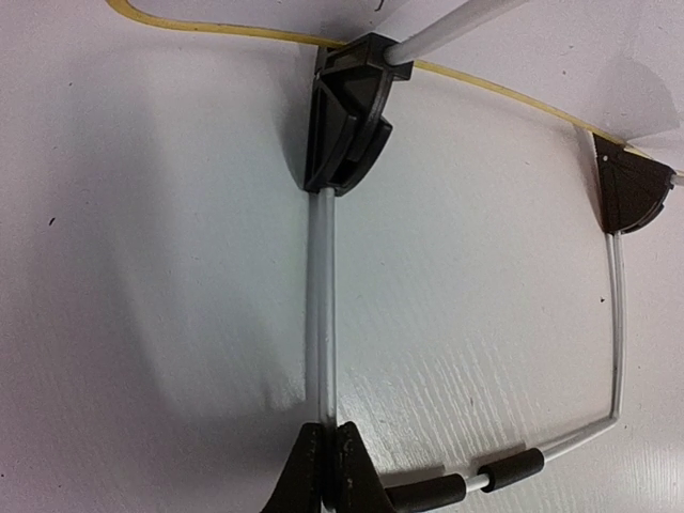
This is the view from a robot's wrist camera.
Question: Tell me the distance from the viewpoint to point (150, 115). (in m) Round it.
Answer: Around 0.10 metres.

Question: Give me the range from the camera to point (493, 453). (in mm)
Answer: Around 109 millimetres.

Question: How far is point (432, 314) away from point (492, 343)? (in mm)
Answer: Around 27 millimetres.

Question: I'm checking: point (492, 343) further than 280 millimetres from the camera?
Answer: No.

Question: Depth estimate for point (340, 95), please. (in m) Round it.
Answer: Around 0.10 metres.

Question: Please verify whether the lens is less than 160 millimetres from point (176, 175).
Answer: Yes.

